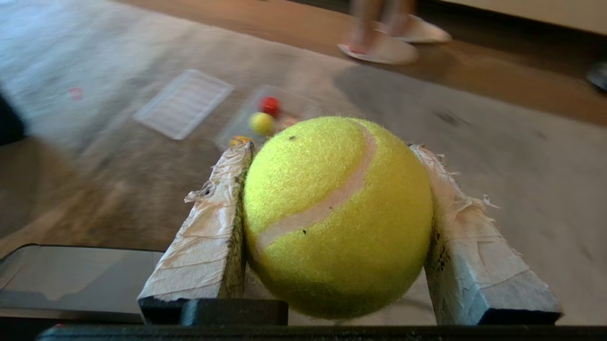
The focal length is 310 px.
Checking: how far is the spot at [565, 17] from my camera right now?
That's 110.2 centimetres.
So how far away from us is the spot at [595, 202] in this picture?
The depth is 82.2 centimetres.
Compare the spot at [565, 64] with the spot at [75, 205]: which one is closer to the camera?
The spot at [75, 205], by the look of it.
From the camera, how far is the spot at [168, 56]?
It's about 113.5 centimetres away.
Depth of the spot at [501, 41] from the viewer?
Approximately 122.7 centimetres.
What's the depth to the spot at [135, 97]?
It's about 101.4 centimetres away.
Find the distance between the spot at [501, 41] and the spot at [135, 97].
About 141.5 centimetres.
